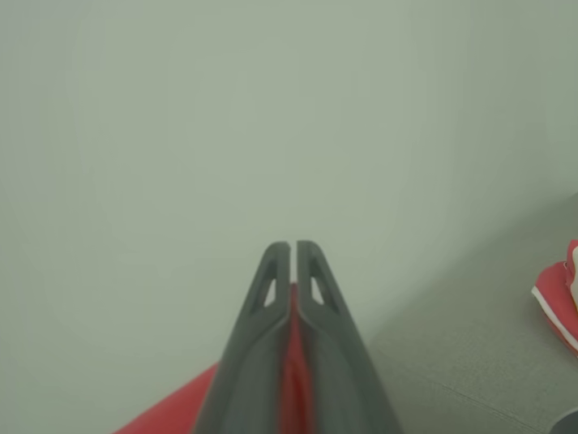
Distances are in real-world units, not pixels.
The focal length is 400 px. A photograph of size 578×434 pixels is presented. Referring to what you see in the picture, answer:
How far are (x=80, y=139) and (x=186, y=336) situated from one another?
1.074 feet

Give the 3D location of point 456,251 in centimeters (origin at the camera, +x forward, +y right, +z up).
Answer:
(99.2, 43.1, -8.7)

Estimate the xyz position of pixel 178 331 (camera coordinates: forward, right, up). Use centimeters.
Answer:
(61.8, -17.0, -17.9)

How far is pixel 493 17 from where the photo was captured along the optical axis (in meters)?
0.923

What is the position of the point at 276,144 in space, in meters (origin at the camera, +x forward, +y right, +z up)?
(0.666, -0.018, 0.121)

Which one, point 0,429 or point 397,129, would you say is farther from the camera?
point 397,129

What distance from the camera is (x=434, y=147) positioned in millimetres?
873

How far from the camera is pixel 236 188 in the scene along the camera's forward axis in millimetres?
638

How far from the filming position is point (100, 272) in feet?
1.781

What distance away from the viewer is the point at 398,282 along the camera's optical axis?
88.9 centimetres

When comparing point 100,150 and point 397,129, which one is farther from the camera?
point 397,129

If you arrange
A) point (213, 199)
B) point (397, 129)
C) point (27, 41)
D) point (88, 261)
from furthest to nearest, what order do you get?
point (397, 129), point (213, 199), point (88, 261), point (27, 41)

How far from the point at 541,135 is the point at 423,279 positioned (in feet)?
2.066

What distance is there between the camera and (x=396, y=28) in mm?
757

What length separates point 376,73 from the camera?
75.2 centimetres

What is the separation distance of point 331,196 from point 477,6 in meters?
0.581

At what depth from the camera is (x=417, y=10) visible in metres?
0.783

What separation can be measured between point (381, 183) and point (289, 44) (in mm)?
326

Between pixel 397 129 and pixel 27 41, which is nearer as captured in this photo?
pixel 27 41

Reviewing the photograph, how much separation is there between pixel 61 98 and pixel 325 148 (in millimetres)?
417

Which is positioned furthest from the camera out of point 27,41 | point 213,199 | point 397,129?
point 397,129

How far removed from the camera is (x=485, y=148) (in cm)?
98.4

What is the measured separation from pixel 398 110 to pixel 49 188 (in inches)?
24.73
